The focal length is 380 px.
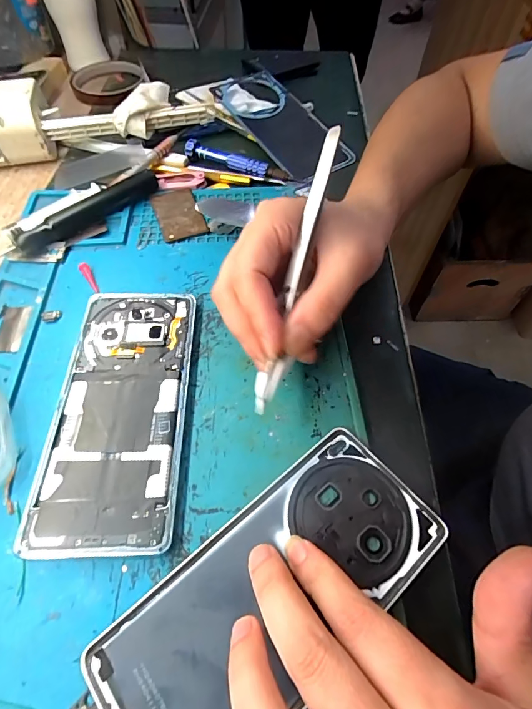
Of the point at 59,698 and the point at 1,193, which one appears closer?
the point at 59,698

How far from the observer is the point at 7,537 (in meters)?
0.19

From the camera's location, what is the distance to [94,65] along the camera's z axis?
0.46 m

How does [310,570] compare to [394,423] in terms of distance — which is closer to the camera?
[310,570]

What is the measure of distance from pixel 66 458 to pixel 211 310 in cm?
12.8

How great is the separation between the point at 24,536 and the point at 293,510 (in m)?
0.13

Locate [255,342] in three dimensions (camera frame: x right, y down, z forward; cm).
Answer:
(-0.5, -0.6, 20.3)

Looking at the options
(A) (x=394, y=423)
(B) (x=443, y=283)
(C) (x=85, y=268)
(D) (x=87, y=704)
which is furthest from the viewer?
(B) (x=443, y=283)

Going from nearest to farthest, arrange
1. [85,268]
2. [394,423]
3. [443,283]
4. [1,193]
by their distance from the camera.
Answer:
1. [394,423]
2. [85,268]
3. [1,193]
4. [443,283]

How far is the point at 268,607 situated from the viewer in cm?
15.0

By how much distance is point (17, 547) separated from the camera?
181mm

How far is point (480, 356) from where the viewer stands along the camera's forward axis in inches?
46.92

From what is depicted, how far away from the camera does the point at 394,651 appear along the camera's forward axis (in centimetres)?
12.9

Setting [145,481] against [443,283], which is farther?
[443,283]

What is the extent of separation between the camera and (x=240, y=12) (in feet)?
4.05

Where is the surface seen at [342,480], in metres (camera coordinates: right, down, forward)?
(0.041, 0.067, 0.203)

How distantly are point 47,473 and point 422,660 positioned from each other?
0.608 ft

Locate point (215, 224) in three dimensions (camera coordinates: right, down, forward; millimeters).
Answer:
(-42, -107, 313)

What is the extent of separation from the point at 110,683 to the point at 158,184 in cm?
33.9

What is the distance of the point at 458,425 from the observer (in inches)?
19.52

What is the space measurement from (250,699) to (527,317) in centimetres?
129.5

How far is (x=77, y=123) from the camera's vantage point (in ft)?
1.16

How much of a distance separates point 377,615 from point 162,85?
438 mm
